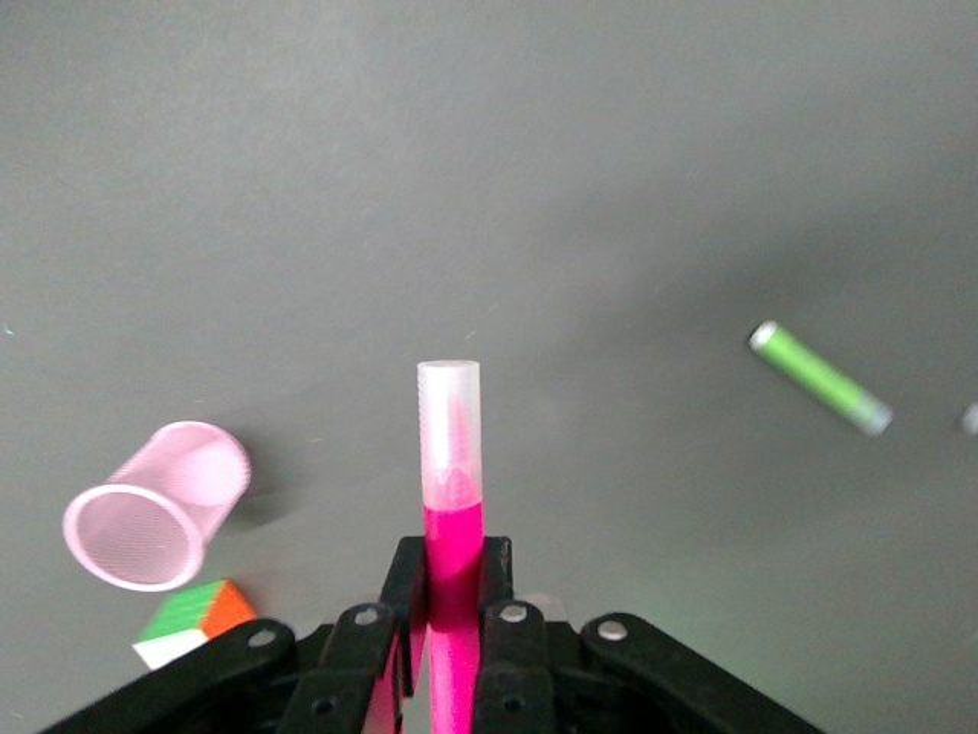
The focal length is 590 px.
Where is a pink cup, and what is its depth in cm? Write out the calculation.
Location: (141, 528)
Endpoints: (127, 463), (204, 557)
Apparent size = √((204 - 127)² + (557 - 463)²) = 122 px
Physical size ≈ 8.6 cm
Depth = focal length · physical size / apparent size = 590 · 8.6 / 122 = 41.6 cm
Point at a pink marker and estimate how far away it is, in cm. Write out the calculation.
Location: (446, 383)
Endpoints: (427, 548), (482, 546)
Apparent size = √((482 - 427)² + (548 - 546)²) = 55 px
Physical size ≈ 1.4 cm
Depth = focal length · physical size / apparent size = 590 · 1.4 / 55 = 15.0 cm
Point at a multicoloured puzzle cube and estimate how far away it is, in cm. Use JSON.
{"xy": [194, 615], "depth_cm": 50.9}
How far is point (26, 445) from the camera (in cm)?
48.7
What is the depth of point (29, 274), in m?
0.43
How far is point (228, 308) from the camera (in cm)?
43.6
